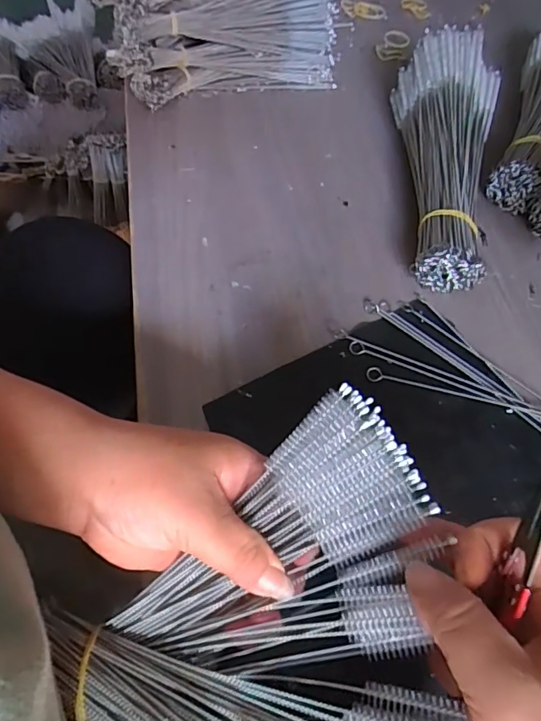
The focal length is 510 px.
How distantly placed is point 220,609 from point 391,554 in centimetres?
9.0

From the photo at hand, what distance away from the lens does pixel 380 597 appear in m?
0.22

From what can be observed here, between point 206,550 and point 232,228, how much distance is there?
0.29m

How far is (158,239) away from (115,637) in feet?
0.97

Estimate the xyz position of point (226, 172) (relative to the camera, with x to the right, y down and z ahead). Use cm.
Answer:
(-4.0, -17.5, 47.0)

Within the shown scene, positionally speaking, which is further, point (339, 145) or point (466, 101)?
point (339, 145)

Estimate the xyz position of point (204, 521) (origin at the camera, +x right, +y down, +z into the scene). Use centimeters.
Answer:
(-2.9, 7.1, 22.3)

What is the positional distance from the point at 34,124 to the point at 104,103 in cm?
13.3

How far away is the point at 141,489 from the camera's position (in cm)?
22.2

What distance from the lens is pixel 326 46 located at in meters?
0.53

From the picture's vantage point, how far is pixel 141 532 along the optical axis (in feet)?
0.73

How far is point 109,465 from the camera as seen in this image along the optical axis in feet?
0.74

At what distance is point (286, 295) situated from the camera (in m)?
0.40

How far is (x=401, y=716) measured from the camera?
199 mm

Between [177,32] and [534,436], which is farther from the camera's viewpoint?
[177,32]

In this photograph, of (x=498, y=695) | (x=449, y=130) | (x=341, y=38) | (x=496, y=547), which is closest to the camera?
(x=498, y=695)

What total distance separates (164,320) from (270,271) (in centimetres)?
9.6

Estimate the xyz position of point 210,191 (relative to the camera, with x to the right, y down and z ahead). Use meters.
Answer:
(-0.054, -0.153, 0.457)

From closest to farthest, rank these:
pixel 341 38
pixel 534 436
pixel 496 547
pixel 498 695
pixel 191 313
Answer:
pixel 498 695 → pixel 496 547 → pixel 534 436 → pixel 191 313 → pixel 341 38

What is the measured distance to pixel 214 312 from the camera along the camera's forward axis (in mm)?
389

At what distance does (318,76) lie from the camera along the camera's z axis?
1.779 ft

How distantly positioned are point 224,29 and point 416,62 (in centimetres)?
19.6

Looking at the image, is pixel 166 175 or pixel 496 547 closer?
pixel 496 547
